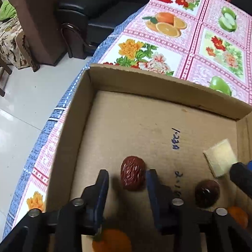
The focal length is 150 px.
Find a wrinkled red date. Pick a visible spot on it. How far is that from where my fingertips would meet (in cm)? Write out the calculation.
Where the fingertips would meet: pixel (127, 174), depth ≈ 13.1 cm
Wrinkled red date: pixel (132, 172), depth ≈ 12.5 cm
Forward = object depth − fingertip depth = 12.5 − 13.1 = -0.6 cm
Right of the fingertips ≈ 0.5 cm
Down from the fingertips ≈ -0.3 cm
Distance = √(forward² + right² + down²) = √((-0.6)² + 0.5² + (-0.3)²) = 0.8 cm
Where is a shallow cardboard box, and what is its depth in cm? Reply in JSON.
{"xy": [158, 79], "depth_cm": 13.6}
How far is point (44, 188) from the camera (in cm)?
13.6
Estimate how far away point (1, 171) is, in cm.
87.8
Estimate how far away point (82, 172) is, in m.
0.142
